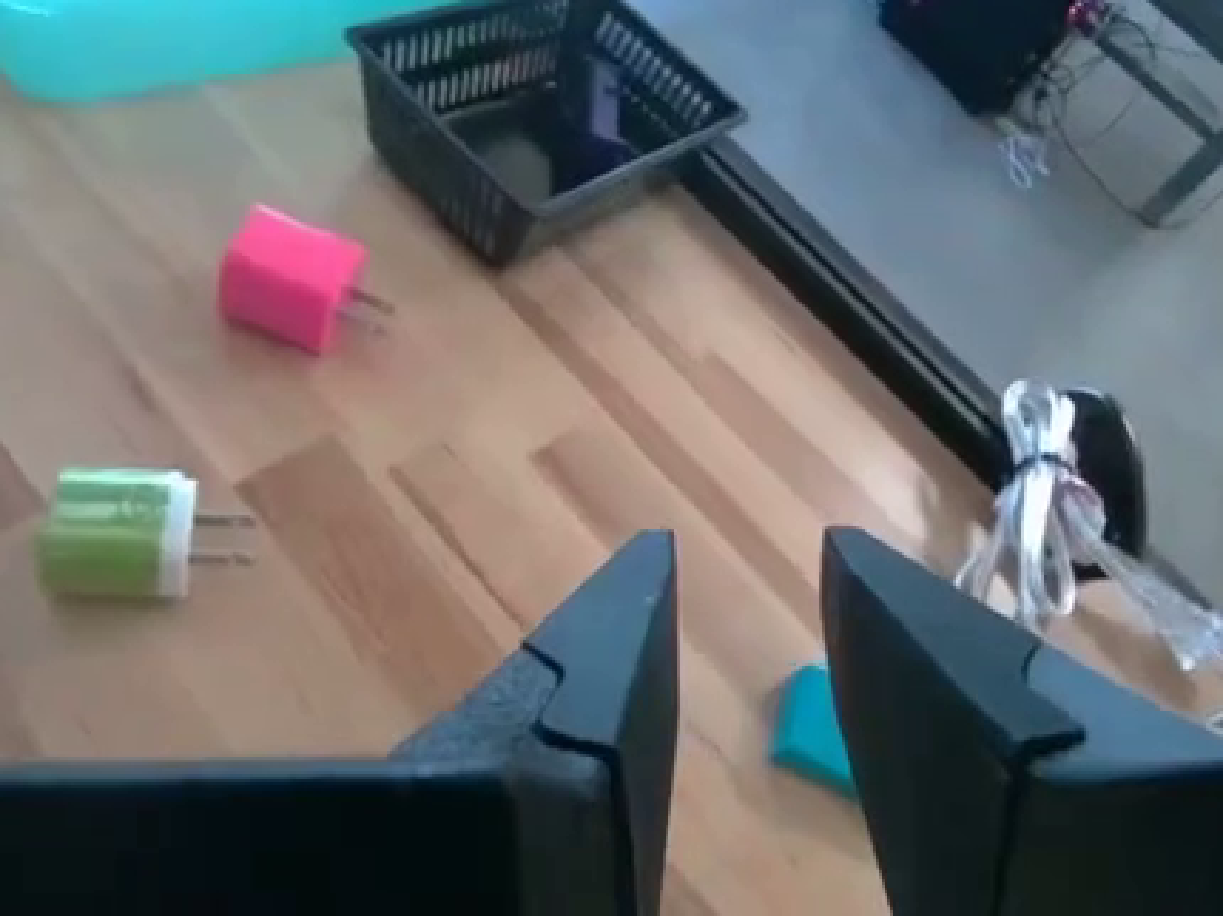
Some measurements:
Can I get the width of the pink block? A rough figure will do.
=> Around 4cm.
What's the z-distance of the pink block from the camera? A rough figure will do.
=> Around 31cm.
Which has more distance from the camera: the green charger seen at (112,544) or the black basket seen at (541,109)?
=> The black basket.
